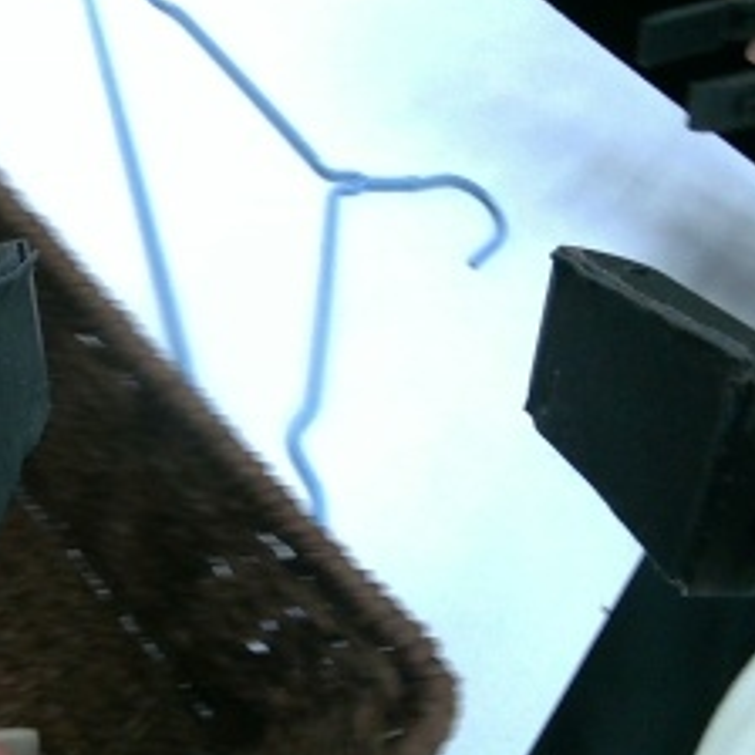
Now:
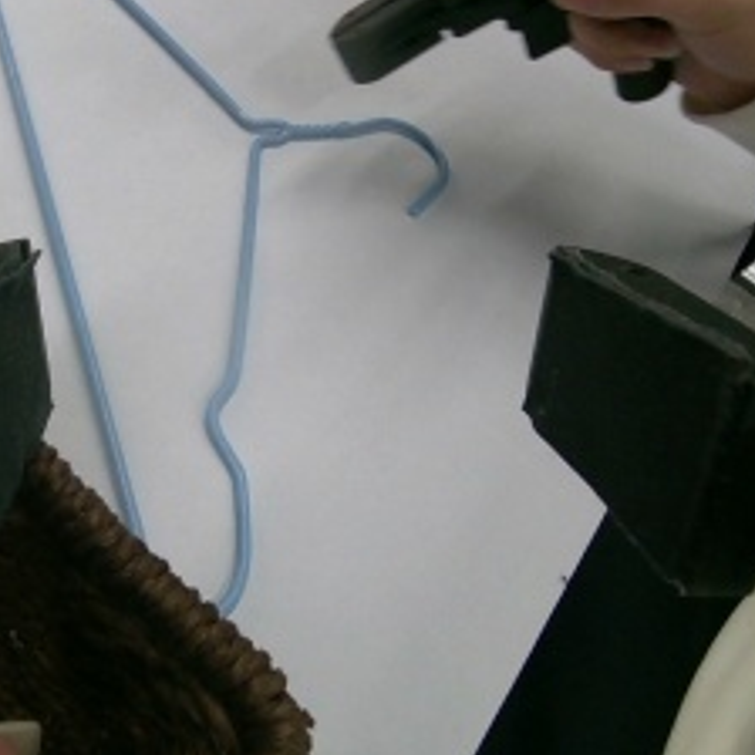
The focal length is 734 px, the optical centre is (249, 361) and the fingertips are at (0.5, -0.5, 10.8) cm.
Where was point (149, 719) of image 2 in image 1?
[299, 681]
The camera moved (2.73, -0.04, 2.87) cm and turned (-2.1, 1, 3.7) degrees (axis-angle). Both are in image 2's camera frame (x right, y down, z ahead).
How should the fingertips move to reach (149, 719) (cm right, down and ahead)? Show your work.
Match in image 1: (299, 681)
Lens distortion: small
Corrected for the turn = (299, 681) rotated by (2.1, -1, -3.7) degrees = (305, 646)
Parallax in x = 305 - 149 = 156 px
Pixels from centre = 305 - 249 = 56 px
Depth = (focal length × move right - pixels from centre × move ahead) / parallax = (734 × 2.73 - 56 × 2.87) / 156 = (2003.82 - 160.72) / 156 = 1843.1 / 156 = 11.8 cm
Right of the camera = (x - centre x) × depth / focal length = (149 - 249) × 11.8 / 734 = -1.6 cm
Down from the camera = (y - centre y) × depth / focal length = (719 - 361) × 11.8 / 734 = 5.8 cm
Offset = (right, down, depth) - fingertips = (-1.6, 5.8, 11.8) - (0.5, -0.5, 10.8) = (-2.1, 6.3, 1.0) cm
Between the fingers? no
